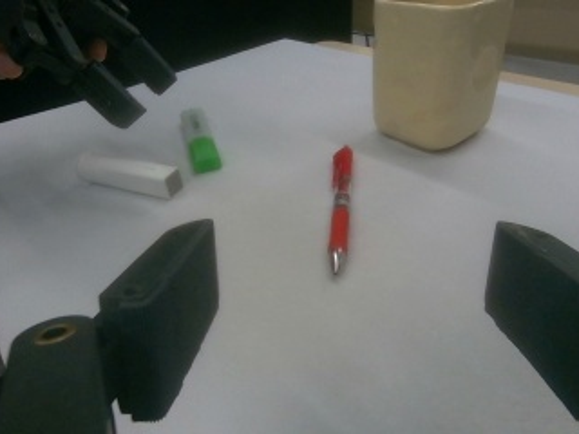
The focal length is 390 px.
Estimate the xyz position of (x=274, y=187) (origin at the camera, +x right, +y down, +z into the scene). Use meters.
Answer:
(-0.011, -0.023, 0.306)

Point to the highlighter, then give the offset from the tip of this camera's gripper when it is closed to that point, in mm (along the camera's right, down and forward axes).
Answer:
(199, 141), offset (-94, -73, 240)

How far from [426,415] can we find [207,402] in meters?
0.094

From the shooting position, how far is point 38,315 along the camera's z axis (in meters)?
0.227

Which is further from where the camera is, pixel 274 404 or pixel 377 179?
pixel 377 179

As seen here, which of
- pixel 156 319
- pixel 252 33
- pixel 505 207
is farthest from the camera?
pixel 252 33

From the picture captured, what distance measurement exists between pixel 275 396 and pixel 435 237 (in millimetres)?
136

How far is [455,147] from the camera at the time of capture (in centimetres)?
32.6

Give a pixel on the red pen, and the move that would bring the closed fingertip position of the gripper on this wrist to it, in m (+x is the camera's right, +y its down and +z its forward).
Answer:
(341, 210), offset (0.017, -0.011, 0.143)

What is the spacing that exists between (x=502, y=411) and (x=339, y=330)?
7.8 centimetres

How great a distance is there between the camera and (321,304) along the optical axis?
0.210m

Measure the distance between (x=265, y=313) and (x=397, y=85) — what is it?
0.208 meters

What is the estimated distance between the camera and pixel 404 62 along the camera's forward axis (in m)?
0.292

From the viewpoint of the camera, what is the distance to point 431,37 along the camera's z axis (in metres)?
0.266

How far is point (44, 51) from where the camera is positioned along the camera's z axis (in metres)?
0.234

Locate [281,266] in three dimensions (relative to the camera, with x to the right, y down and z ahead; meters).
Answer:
(-0.004, 0.030, 0.236)

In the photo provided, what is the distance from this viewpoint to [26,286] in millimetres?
247

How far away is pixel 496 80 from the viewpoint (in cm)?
30.3

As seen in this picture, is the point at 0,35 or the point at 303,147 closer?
the point at 0,35
